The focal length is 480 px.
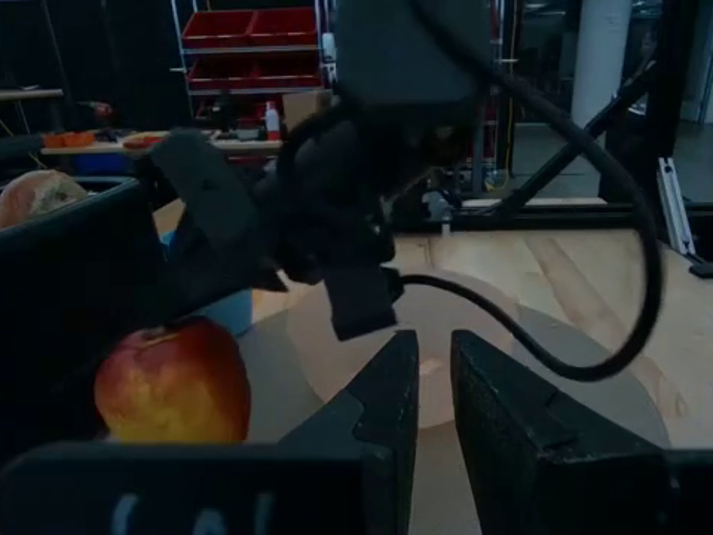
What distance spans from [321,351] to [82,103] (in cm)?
403.1

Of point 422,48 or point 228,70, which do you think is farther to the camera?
point 228,70

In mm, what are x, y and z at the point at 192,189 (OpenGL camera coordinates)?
(-61, 29, -185)

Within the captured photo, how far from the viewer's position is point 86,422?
1.170 feet

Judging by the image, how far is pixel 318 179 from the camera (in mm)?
240

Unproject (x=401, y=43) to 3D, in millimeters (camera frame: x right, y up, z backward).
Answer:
(17, 80, -172)

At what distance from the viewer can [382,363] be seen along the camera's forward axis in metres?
0.086

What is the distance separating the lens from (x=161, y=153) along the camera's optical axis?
0.617ft

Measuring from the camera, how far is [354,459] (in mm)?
35

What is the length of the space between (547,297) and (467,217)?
10.80 inches

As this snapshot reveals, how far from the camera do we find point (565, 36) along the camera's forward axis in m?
4.146

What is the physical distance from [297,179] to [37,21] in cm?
477.4

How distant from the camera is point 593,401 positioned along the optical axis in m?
0.356

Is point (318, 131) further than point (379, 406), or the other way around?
point (318, 131)

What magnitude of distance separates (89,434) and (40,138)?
391.8cm

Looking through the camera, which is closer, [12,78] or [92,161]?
[92,161]

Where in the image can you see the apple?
(173, 384)

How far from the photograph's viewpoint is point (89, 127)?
374.4 cm
